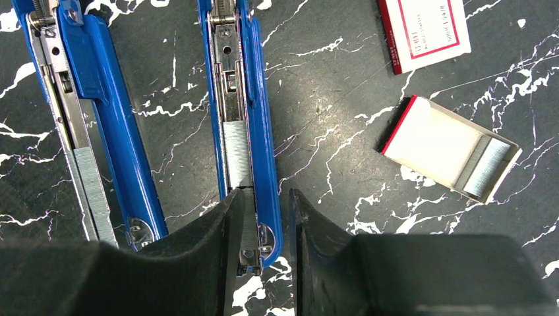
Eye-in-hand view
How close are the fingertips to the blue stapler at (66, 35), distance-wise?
About 126 mm from the blue stapler at (66, 35).

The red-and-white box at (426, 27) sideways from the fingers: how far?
Probably 88 mm to the right.

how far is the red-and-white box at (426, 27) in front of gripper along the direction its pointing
Close to 70 mm.

